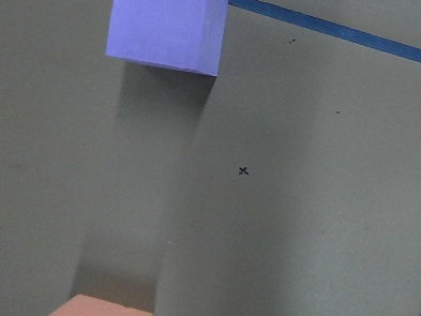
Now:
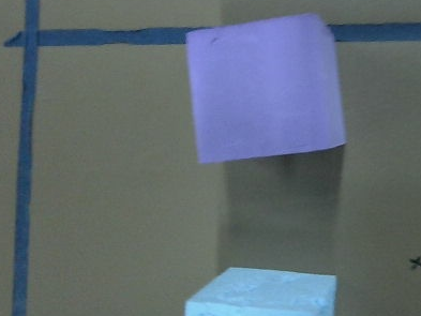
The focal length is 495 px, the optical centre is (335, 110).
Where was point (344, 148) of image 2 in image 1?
[215, 79]
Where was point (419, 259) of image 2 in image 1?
[245, 169]
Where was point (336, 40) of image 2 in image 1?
[229, 3]
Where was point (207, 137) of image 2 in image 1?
[115, 39]
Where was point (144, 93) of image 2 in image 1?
out of view
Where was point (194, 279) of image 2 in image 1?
[78, 142]
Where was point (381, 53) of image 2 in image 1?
[259, 21]
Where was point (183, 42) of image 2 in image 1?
out of view
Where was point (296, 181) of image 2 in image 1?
[173, 93]
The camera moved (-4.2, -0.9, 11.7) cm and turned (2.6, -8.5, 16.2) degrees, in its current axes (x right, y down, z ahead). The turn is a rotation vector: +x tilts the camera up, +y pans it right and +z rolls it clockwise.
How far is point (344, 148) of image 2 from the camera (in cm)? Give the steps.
In image 1: (215, 79)
Lens distortion: small
Corrected for the turn = (215, 79) rotated by (-2.6, 8.5, -16.2) degrees = (289, 125)
Parallax in x = 289 - 344 = -55 px
Pixels from centre = 289 - 335 = -46 px
Depth = (focal length · move right - pixels from centre · move ahead) / parallax = (495 · (-4.2) - (-46) · 11.7) / (-55) = (-2079 - (-538.2)) / (-55) = -1540.8 / (-55) = 28.0 cm
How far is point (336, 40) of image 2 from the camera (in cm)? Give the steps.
In image 1: (229, 3)
Lens distortion: small
Corrected for the turn = (229, 3) rotated by (-2.6, 8.5, -16.2) degrees = (282, 51)
Parallax in x = 282 - 336 = -54 px
Pixels from centre = 282 - 335 = -53 px
Depth = (focal length · move right - pixels from centre · move ahead) / parallax = (495 · (-4.2) - (-53) · 11.7) / (-54) = (-2079 - (-620.1)) / (-54) = -1458.9 / (-54) = 27.0 cm
